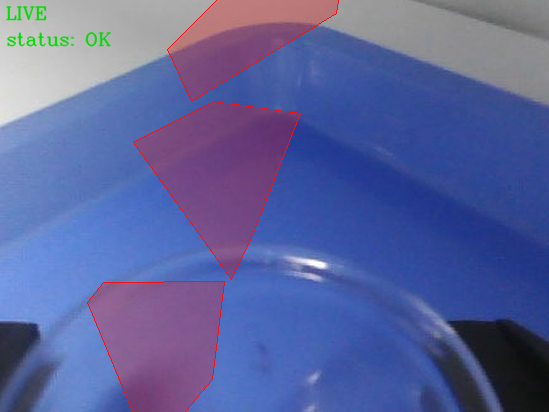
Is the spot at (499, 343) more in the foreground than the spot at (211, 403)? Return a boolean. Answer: True
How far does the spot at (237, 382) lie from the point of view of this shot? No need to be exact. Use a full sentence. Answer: Seen from the camera, the spot at (237, 382) lies at a depth of 16 centimetres.
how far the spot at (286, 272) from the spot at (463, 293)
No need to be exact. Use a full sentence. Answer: Going straight from the spot at (286, 272) to the spot at (463, 293) covers 6 centimetres.
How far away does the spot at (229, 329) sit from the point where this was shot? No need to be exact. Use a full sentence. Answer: Relative to the camera, the spot at (229, 329) sits at a depth of 18 centimetres.
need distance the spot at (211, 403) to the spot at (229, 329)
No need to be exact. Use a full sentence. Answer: The Euclidean distance from the spot at (211, 403) to the spot at (229, 329) measures 3 centimetres.
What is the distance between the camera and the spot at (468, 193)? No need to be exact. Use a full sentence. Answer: From where the picture was taken, the spot at (468, 193) is about 22 centimetres away.
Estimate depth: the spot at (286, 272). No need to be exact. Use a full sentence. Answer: The depth of the spot at (286, 272) is 21 centimetres.
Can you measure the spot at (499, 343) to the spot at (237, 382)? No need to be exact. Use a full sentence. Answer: A straight line from the spot at (499, 343) to the spot at (237, 382) would be 8 centimetres long.
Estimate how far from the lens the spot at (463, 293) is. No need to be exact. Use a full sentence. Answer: The distance between the lens and the spot at (463, 293) is 20 centimetres.
